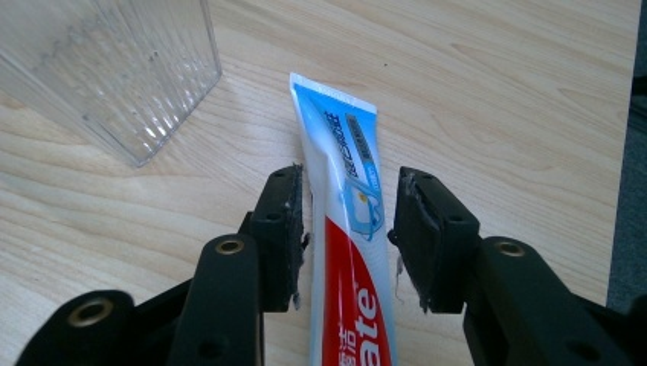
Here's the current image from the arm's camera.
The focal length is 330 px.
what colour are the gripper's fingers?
the gripper's fingers are black.
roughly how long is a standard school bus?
around 11 to 12 metres
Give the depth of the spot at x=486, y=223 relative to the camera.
179 mm.
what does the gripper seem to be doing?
it looks like it's lining up to grab a toothpaste tube, or has just let go of it.
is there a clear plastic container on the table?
yes, at the top left
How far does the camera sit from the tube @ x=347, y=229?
131 mm.
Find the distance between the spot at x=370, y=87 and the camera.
207 mm.
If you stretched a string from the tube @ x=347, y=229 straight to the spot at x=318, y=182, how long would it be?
28 mm.
